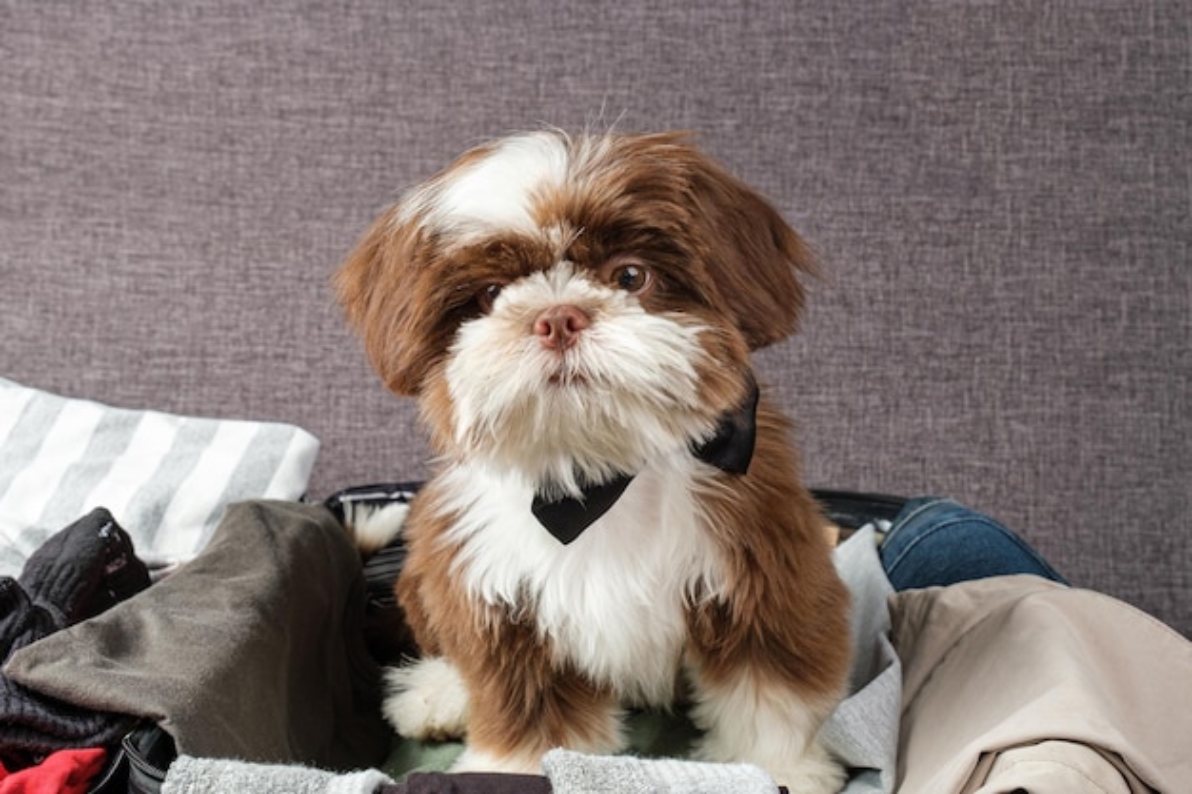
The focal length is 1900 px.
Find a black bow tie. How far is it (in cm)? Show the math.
Position in the image: (608, 492)
Opposite edges: (543, 526), (756, 425)
Size in pixels = √((756 - 543)² + (526 - 425)²) = 236 px
Physical size ≈ 9.3 cm
Distance = focal length × physical size / size in pixels = 1900 × 9.3 / 236 = 74.9 cm
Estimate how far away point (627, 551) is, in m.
0.77
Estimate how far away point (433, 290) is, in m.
0.72
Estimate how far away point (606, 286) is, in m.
0.72
